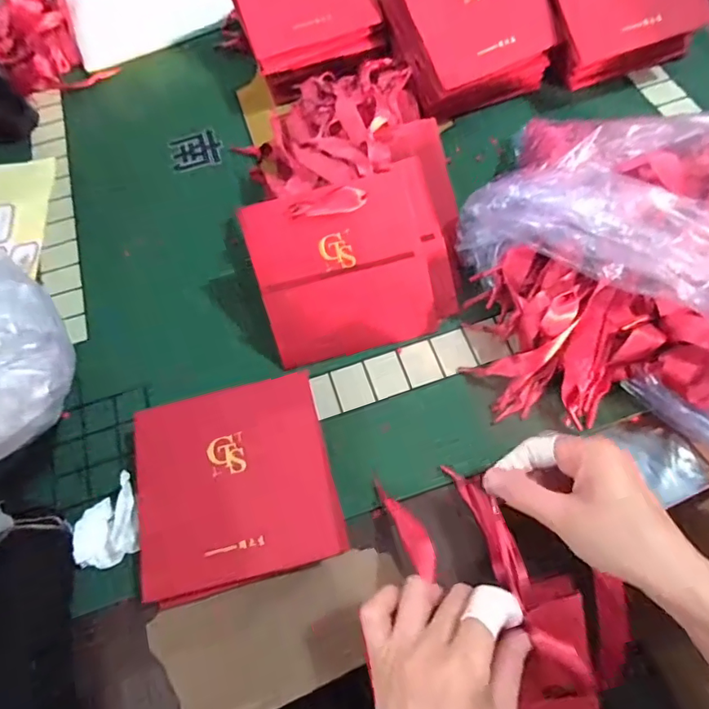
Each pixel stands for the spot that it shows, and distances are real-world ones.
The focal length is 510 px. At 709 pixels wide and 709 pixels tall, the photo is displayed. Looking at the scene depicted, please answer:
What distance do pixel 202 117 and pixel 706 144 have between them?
0.56m

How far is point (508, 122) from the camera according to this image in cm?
54.7

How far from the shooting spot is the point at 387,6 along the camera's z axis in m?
0.53

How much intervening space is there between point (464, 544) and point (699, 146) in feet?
1.11

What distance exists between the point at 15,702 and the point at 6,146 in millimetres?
584

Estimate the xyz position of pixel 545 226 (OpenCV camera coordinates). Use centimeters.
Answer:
(14.2, -9.5, 37.2)

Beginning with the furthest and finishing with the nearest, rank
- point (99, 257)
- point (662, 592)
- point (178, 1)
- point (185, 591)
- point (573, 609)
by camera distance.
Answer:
1. point (178, 1)
2. point (99, 257)
3. point (185, 591)
4. point (573, 609)
5. point (662, 592)

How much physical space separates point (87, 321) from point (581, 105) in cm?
56.1

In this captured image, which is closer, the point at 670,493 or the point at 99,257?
the point at 670,493

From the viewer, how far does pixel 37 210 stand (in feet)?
1.78

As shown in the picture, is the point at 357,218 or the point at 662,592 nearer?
the point at 662,592

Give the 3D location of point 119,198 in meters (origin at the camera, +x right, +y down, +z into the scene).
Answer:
(-0.248, -0.164, 0.544)

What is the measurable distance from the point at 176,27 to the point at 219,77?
0.16m

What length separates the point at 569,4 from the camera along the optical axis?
50.3 cm

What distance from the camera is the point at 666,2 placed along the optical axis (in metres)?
0.50

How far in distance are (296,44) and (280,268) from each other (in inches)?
11.41

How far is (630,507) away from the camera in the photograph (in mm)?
291

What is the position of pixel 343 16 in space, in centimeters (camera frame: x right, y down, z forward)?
(-1.2, -35.7, 53.8)

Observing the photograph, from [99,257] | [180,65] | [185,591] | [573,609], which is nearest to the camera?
[573,609]

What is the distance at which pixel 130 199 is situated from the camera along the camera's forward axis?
54.7 cm

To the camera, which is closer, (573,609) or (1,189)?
(573,609)

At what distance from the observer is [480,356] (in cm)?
43.3

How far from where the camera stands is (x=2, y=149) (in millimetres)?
622
